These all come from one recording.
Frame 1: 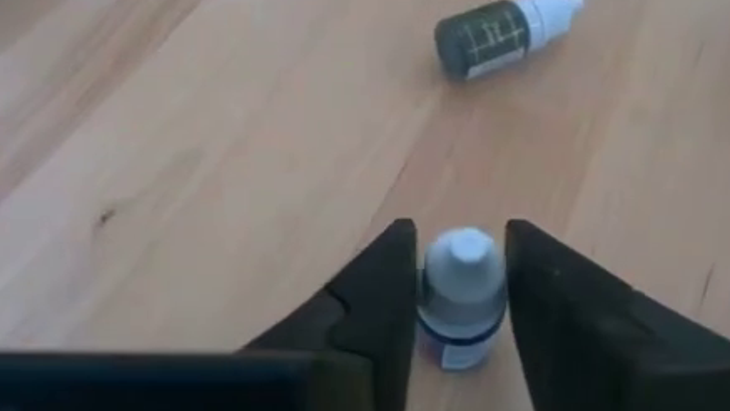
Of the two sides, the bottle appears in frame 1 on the right.
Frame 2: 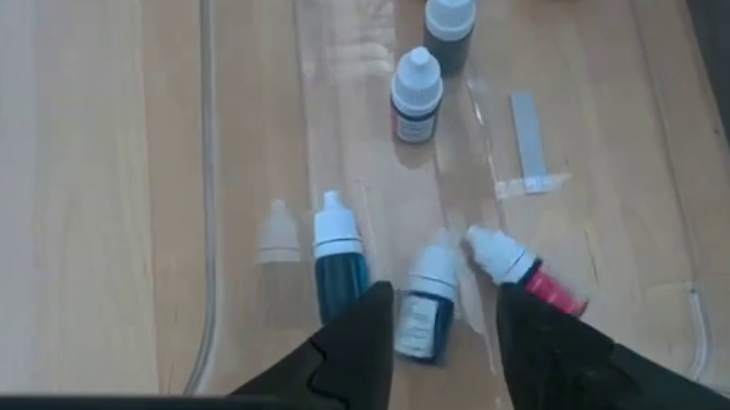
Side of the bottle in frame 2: right.
